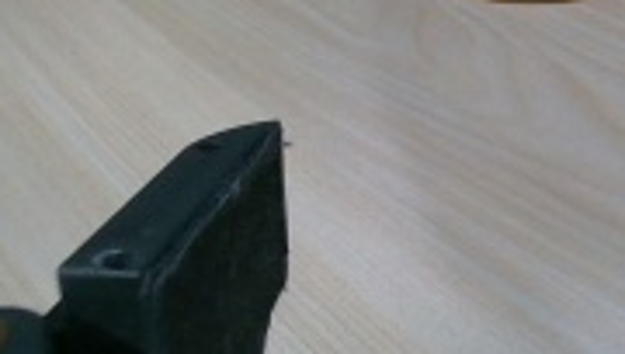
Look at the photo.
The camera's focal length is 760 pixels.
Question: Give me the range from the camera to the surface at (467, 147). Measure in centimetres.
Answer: It's roughly 21.3 centimetres from the lens.

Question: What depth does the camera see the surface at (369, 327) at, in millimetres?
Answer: Roughly 189 millimetres.

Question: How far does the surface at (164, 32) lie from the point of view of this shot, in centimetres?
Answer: It's roughly 28.7 centimetres from the lens.

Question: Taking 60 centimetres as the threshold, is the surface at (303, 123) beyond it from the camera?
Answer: No.

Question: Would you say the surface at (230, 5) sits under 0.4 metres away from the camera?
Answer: Yes.

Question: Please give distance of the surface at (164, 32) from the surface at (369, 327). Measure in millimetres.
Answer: I'd say 148 millimetres.

